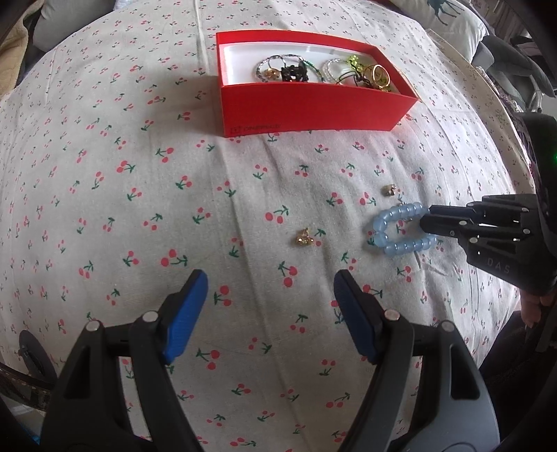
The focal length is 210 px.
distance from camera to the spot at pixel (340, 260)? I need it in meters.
Approximately 0.15 meters
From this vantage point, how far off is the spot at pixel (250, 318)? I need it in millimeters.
Approximately 124 millimeters
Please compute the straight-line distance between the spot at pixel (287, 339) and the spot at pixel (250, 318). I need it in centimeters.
Approximately 3 centimeters
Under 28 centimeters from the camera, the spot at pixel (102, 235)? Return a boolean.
True
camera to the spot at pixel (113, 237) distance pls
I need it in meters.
Approximately 0.13 meters
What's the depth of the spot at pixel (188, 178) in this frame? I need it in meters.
Approximately 0.15 meters
